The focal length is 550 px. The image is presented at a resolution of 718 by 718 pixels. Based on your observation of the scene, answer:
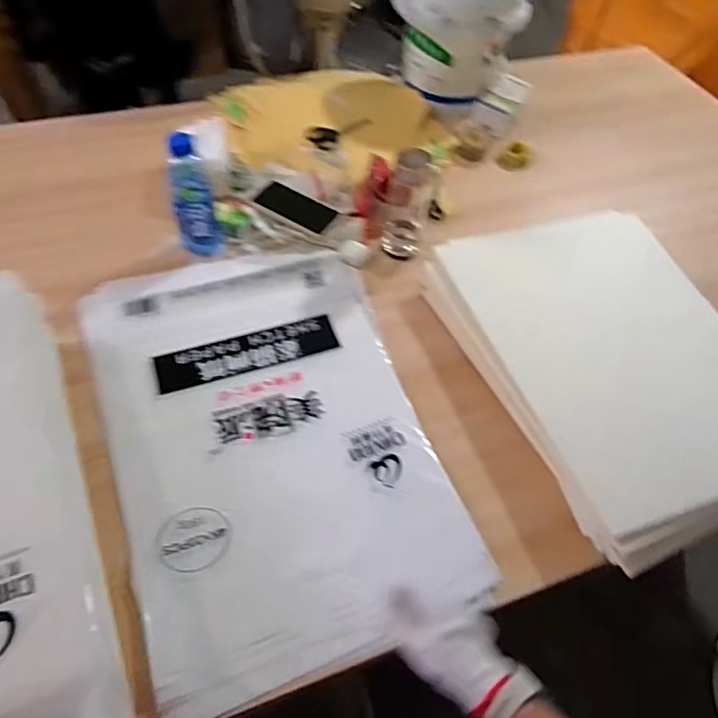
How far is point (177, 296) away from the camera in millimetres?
877

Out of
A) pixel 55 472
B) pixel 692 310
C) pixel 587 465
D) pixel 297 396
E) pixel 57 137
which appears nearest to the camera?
pixel 55 472

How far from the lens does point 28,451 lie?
0.59m

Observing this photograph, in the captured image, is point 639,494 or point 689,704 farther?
point 689,704

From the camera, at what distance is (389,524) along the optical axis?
0.69 metres

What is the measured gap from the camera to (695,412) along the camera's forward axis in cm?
87.3

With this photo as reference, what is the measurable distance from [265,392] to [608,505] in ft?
2.07

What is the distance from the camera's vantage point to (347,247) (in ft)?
3.17

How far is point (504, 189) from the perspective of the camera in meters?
1.28

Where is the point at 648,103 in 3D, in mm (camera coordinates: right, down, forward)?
(781, -689, 1492)

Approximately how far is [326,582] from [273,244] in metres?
0.57

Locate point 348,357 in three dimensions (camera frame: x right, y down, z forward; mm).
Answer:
(-16, -2, 843)

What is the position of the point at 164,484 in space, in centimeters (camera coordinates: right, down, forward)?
(-25.0, 16.1, 70.3)

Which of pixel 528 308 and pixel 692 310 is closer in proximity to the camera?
pixel 692 310

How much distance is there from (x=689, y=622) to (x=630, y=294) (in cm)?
89.7

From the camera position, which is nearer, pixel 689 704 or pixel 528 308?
pixel 528 308

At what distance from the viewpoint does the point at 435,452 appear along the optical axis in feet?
2.45

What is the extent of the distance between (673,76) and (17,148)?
156.6cm

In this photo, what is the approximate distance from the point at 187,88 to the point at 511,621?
6.025 feet

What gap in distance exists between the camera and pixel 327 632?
0.62 meters

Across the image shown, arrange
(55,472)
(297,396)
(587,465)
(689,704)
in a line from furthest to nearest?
(689,704) → (587,465) → (297,396) → (55,472)

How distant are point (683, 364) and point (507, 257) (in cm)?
35.6

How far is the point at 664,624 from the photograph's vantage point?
1.34 m
